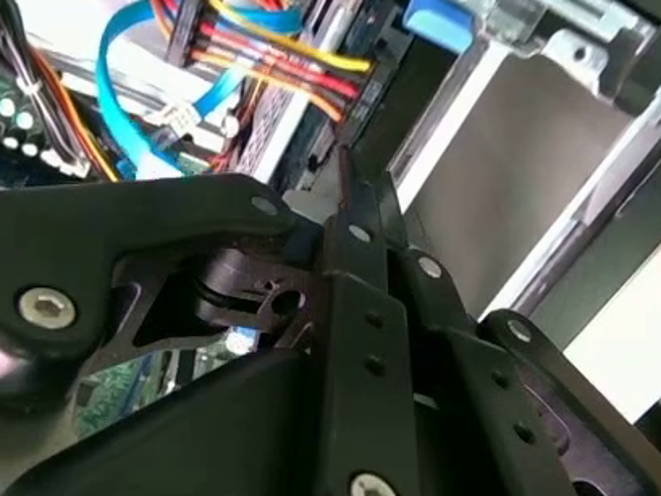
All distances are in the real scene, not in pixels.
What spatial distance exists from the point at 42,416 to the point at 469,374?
0.186 feet

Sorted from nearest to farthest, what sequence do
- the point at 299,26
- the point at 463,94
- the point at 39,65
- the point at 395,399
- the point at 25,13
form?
the point at 395,399
the point at 463,94
the point at 299,26
the point at 39,65
the point at 25,13

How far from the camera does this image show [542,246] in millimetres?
183

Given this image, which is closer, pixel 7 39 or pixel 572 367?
pixel 572 367

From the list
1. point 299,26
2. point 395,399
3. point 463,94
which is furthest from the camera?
point 299,26

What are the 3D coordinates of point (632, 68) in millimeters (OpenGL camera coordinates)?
(73, 44, -156)

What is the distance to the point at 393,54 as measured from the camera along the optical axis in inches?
6.41

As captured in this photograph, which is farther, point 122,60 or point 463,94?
point 122,60

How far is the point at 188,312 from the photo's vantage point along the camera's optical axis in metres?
0.108

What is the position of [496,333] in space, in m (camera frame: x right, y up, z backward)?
(0.030, -0.016, -0.118)

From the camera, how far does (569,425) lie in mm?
107

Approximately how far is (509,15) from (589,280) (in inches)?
3.01

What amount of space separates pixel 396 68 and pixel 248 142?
88 mm

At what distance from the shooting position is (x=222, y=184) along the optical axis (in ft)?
0.364

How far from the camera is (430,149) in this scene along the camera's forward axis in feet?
0.586

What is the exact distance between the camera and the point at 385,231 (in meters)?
0.135

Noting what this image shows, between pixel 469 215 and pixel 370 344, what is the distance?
19.3cm

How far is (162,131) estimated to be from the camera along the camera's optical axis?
0.273m

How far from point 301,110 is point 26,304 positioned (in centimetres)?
12.0

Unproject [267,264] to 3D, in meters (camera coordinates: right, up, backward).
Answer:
(-0.011, -0.003, -0.109)

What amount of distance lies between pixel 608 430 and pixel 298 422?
0.054m

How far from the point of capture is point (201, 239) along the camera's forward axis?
9.8 cm

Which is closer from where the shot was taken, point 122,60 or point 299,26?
point 299,26
